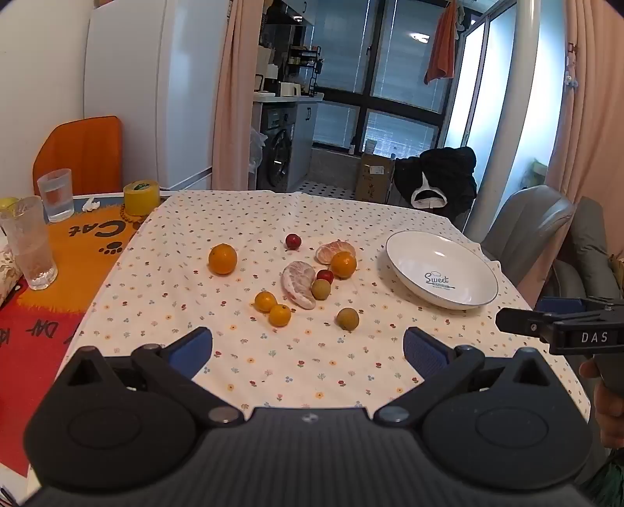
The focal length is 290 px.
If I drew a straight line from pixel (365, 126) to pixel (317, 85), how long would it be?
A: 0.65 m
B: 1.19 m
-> A
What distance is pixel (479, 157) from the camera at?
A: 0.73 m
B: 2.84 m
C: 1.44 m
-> C
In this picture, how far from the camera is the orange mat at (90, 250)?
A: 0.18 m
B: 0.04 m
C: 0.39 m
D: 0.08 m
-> C
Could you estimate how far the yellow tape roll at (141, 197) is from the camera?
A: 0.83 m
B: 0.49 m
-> B
